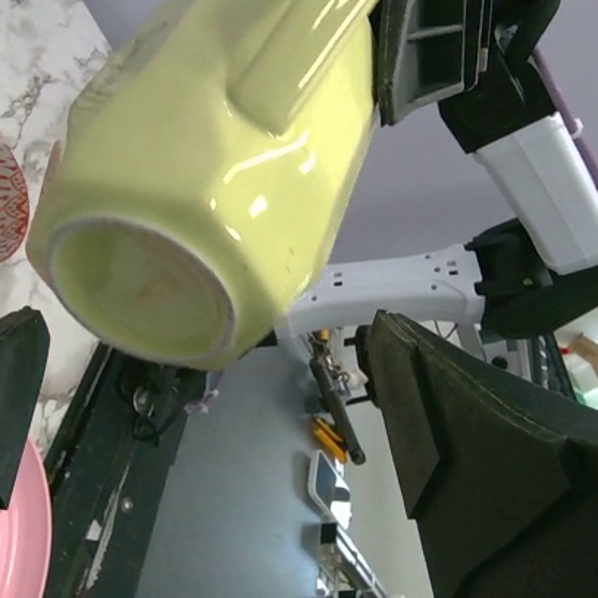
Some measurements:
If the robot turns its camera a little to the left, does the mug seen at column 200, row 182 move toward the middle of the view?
yes
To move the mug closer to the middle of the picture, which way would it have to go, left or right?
right
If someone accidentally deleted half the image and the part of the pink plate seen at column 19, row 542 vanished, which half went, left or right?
left
